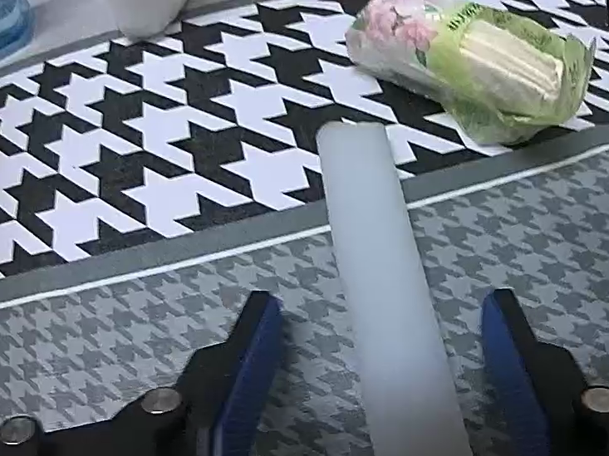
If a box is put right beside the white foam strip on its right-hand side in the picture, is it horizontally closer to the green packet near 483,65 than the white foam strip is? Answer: yes
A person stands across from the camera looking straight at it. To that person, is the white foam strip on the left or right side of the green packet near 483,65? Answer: right
